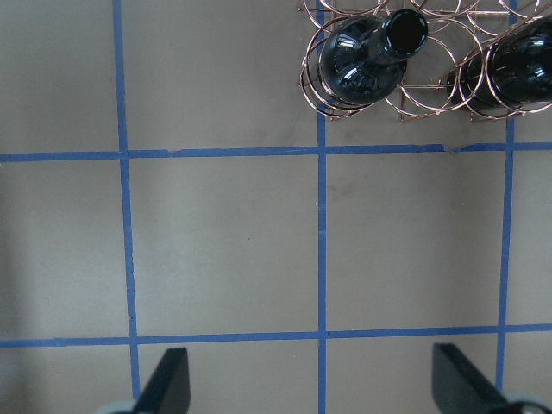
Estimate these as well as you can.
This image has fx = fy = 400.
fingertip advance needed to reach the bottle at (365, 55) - 6.1 inches
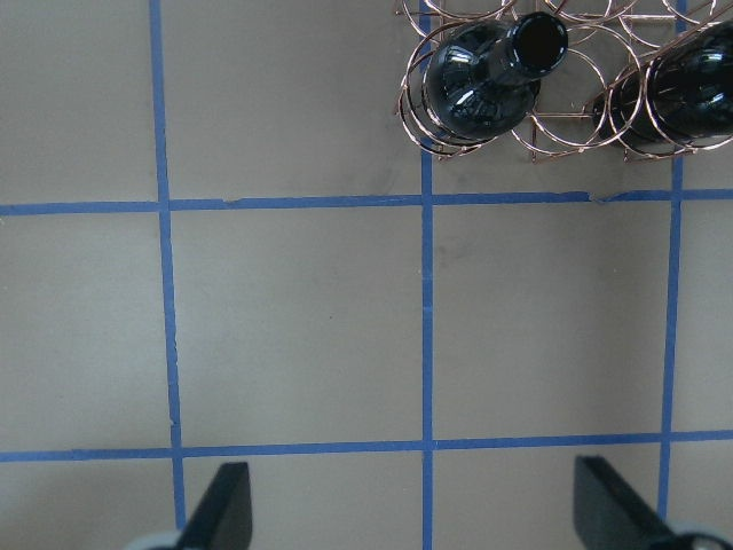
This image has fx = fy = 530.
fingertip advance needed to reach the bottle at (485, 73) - 6.2 inches
